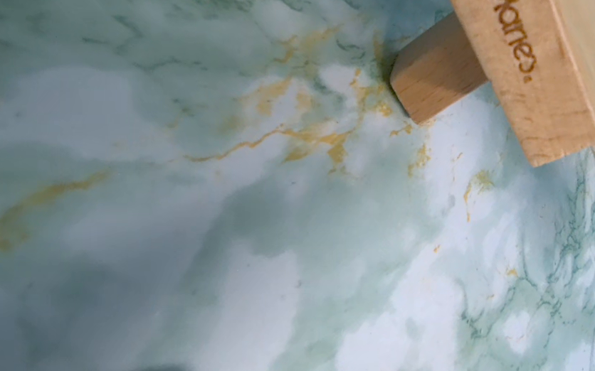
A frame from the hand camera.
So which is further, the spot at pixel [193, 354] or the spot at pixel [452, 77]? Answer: The spot at pixel [452, 77].
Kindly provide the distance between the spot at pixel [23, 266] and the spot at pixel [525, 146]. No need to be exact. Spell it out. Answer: Ten centimetres.
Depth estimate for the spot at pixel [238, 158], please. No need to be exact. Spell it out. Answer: Eleven centimetres.
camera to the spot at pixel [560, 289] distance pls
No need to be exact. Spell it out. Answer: Twenty-one centimetres.
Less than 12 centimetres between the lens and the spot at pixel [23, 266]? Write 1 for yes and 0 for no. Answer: 1
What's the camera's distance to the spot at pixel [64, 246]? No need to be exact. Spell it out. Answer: Nine centimetres.
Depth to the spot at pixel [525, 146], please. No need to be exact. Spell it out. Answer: Eleven centimetres.
